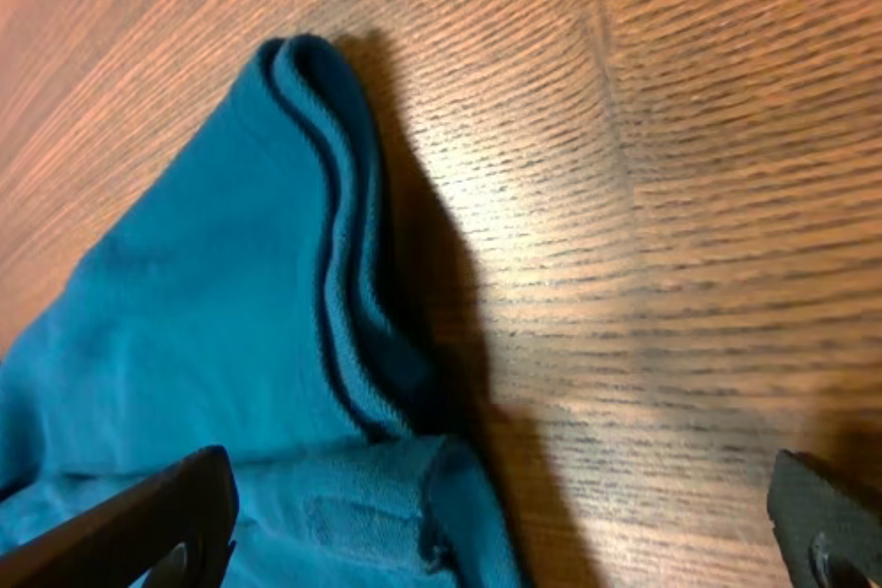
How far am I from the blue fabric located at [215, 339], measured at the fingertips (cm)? 14.2
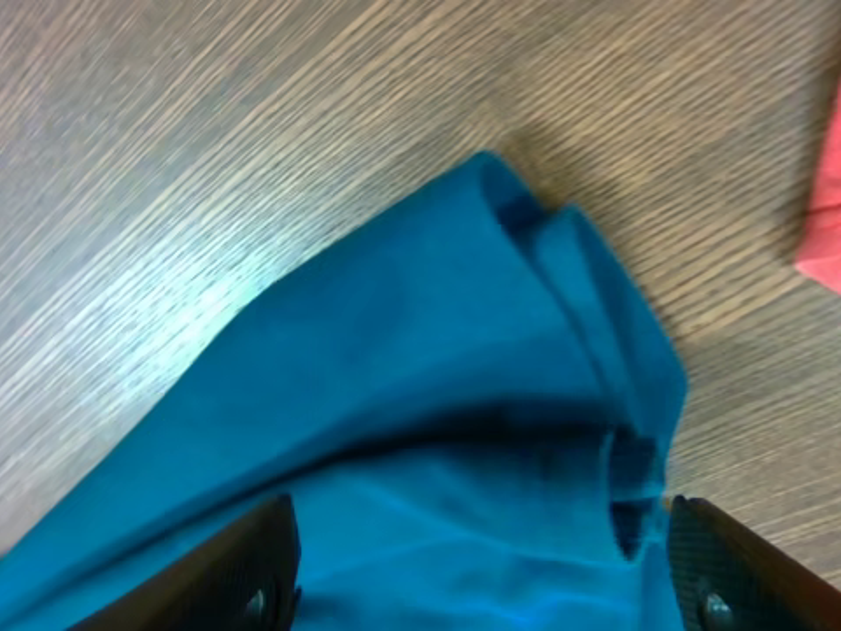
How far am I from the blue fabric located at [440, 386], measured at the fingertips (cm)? 10.0
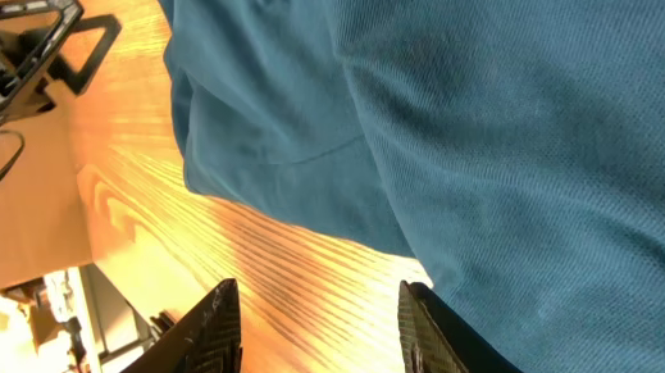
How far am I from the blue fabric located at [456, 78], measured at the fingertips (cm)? 11.4
